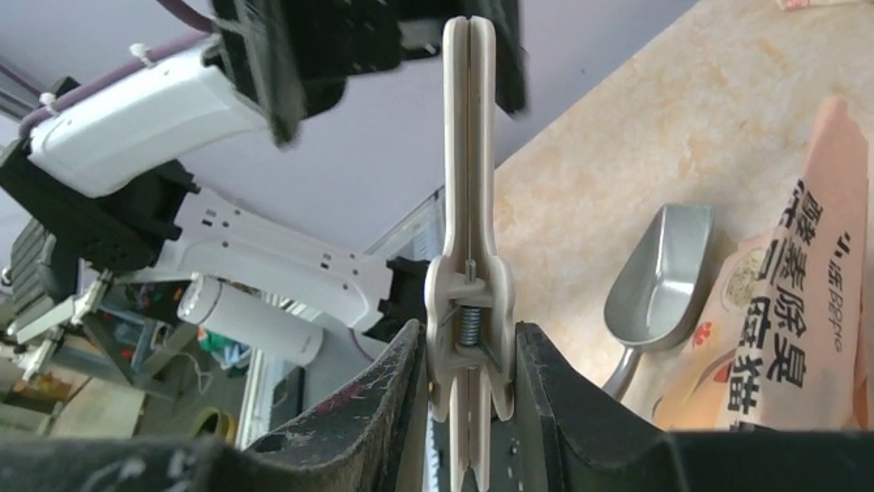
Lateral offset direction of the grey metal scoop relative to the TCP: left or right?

Right.

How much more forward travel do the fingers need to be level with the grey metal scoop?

22.4 centimeters.

